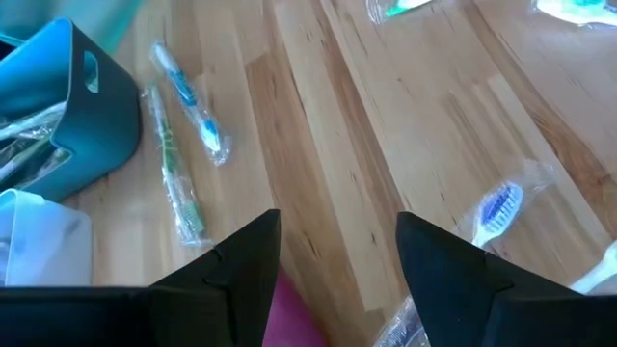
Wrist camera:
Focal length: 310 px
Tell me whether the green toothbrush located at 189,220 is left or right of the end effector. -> Left
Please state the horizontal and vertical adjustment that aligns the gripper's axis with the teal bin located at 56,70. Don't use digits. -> Left two hundred eighty-eight millimetres, up forty-eight millimetres
